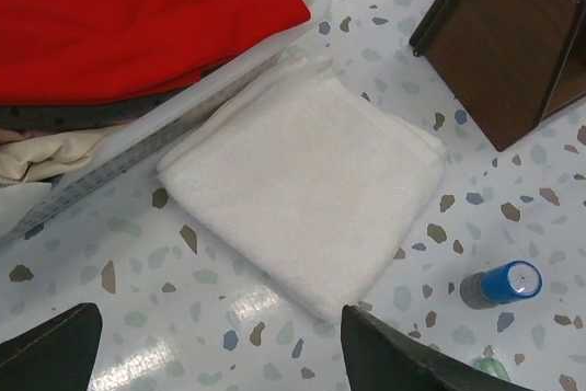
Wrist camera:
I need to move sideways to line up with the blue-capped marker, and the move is 19.9 cm to the right.
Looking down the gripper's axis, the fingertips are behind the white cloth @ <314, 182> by 18.3 cm.
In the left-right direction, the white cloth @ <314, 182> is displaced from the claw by 6.7 cm to the right.
